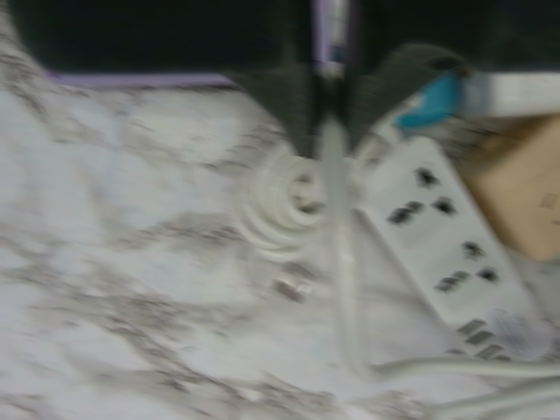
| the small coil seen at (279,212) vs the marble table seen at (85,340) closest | the small coil |
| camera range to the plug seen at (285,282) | 0.281 metres |
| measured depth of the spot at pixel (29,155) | 0.286 metres |
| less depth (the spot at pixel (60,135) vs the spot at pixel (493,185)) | the spot at pixel (493,185) |
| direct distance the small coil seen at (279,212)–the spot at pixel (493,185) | 0.112 metres |
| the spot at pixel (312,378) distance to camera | 0.294 metres |
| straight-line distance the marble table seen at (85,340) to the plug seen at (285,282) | 0.144 metres |
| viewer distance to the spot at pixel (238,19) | 0.038 metres |
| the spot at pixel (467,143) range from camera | 0.261 metres |
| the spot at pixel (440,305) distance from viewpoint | 0.235 metres |
